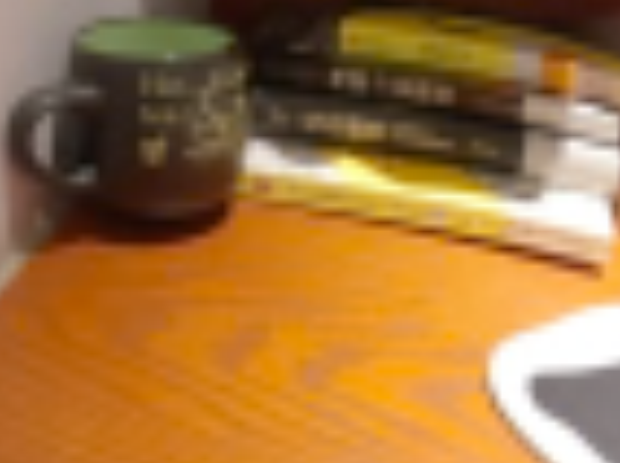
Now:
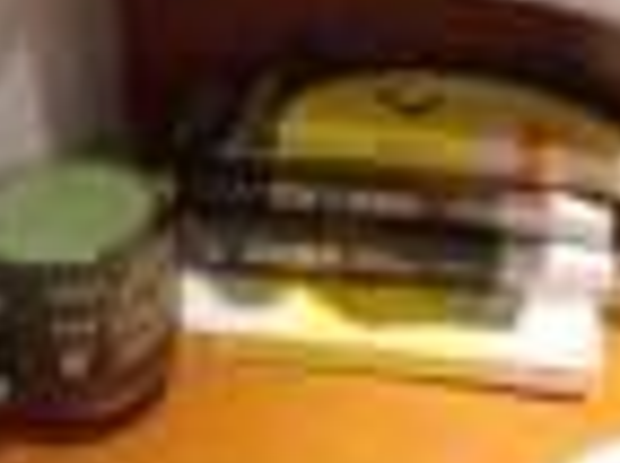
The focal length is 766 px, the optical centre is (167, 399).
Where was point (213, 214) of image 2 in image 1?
[280, 88]
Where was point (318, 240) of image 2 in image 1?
[367, 116]
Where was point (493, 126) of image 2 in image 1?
[521, 44]
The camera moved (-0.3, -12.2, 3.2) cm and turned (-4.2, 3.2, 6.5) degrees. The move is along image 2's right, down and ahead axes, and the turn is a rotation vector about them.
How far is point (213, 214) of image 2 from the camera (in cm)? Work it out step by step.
Match in image 1: (280, 88)
Lens distortion: too large to triangulate
Depth ≈ 37.0 cm
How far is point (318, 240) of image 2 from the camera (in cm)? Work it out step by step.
Match in image 1: (367, 116)
Lens distortion: too large to triangulate
Depth ≈ 36.0 cm
